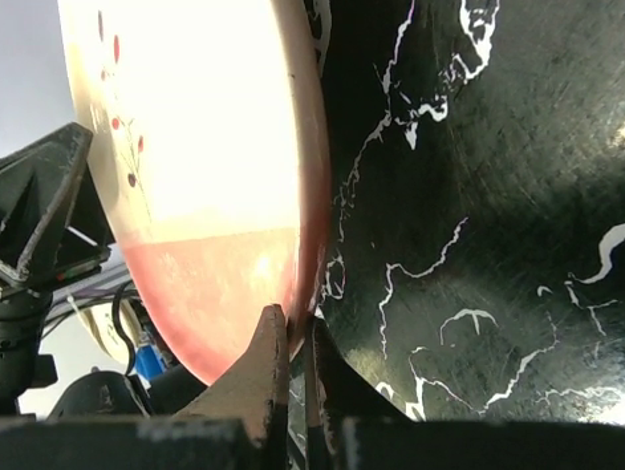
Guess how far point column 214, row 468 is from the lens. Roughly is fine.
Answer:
3 centimetres
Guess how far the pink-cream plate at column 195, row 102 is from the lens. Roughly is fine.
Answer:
18 centimetres
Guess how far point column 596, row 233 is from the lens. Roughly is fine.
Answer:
9 centimetres
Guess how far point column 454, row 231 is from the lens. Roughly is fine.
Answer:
12 centimetres
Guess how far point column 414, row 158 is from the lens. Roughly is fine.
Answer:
13 centimetres
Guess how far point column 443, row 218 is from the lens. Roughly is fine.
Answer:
13 centimetres
